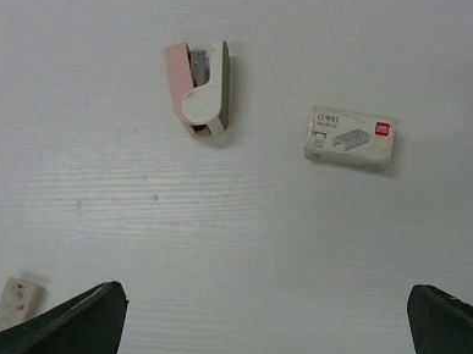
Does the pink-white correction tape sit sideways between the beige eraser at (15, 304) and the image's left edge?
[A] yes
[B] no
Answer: [B]
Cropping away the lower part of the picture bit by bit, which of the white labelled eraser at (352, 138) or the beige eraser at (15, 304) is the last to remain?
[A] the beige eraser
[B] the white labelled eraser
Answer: [B]
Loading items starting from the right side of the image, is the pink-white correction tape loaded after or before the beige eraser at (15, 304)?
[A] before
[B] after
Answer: [A]
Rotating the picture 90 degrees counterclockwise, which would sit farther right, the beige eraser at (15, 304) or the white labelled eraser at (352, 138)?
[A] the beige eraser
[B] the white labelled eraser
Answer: [A]
